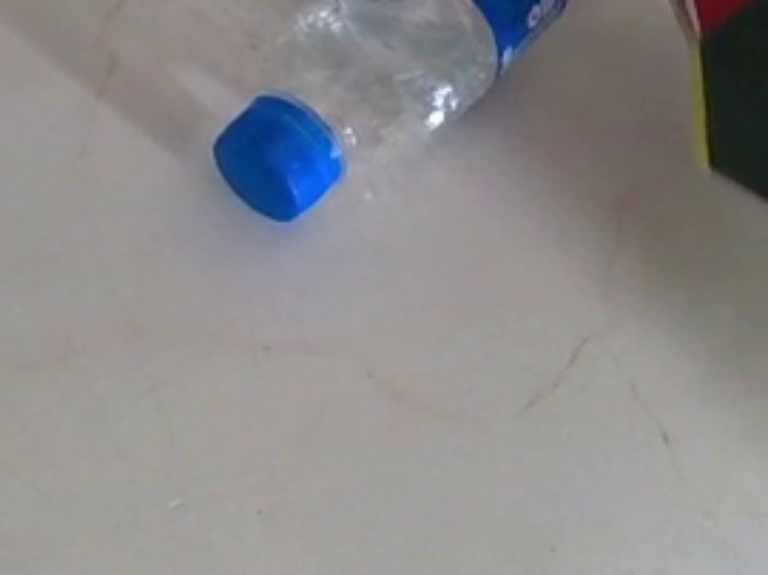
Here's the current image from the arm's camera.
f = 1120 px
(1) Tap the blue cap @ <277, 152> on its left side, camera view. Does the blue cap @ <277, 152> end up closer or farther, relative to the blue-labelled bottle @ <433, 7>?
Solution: Closer
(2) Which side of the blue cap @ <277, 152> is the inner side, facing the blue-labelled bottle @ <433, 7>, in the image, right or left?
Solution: Right
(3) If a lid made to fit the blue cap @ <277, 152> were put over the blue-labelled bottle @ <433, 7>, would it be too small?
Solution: Yes
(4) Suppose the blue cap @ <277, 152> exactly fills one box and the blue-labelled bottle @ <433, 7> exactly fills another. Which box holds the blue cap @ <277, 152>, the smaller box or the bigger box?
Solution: The smaller box
